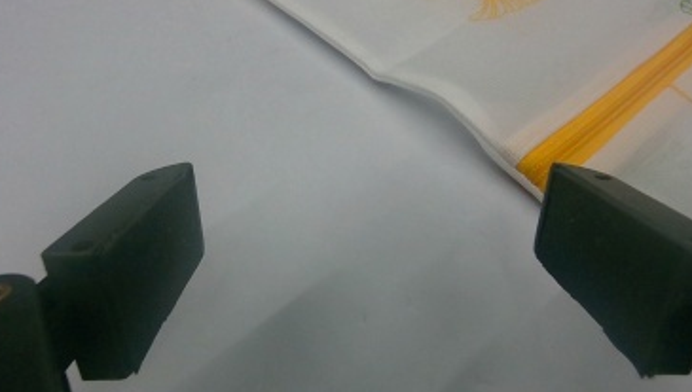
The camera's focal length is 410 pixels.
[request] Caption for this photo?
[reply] A robot gripper's dark fingers reach over a pale surface near a white cloth with a yellow stripe.
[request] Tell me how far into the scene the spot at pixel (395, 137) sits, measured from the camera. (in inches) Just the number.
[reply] 5.9
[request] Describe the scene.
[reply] Two dark gripper fingers frame a plain, pale surface with soft shadows across it. At the upper right lies a white, fabric-like item with a yellow band and some yellow markings.
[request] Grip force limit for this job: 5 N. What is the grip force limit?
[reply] The grip force limit is 5 N.
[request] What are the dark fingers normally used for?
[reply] Gripping and holding objects
